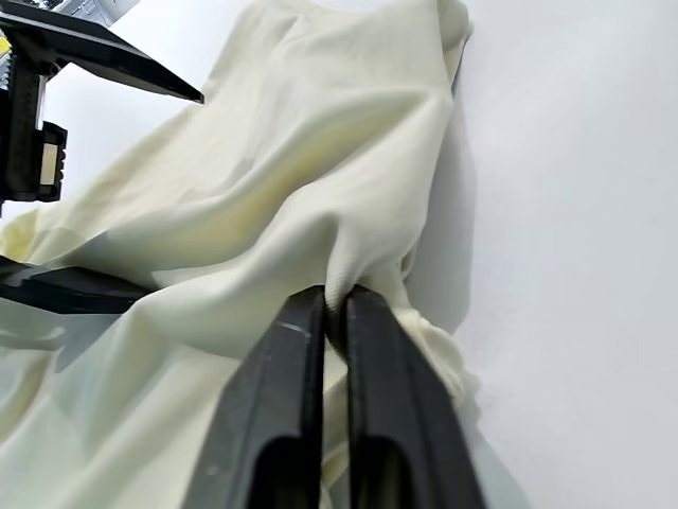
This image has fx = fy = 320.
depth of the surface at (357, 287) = 0.09 m
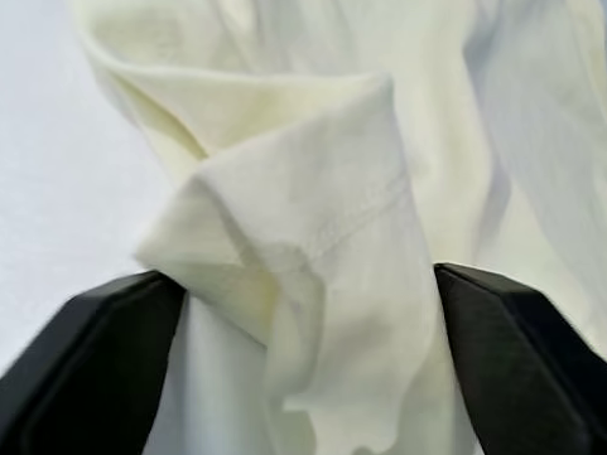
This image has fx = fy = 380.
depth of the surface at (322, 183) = 0.08 m
